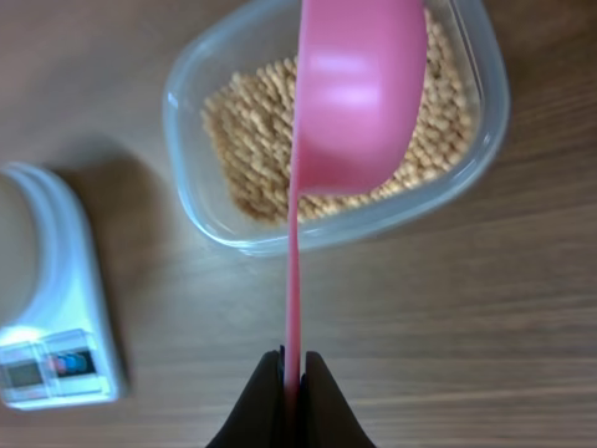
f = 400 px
camera to the spot at (9,178) distance pls
In centimeters, please. Leave out the unit. 32.0
Who is nearer to the camera, the spot at (539,64) or the spot at (185,386)? spot at (539,64)
Compute the depth of the spot at (62,116) in camera coordinates. In centimeters, please. Leave out the unit. 36.8
The spot at (529,329) to the spot at (62,116), how far? In centimeters, please. Leave out the unit. 40.4
Camera distance of the spot at (226,223)? In centimeters, please. Leave out the unit. 21.3
depth of the spot at (529,329)
In centimeters, please. Leave out the unit. 21.1
Camera distance of the spot at (90,228)? In centimeters, please. Leave out the unit. 35.1
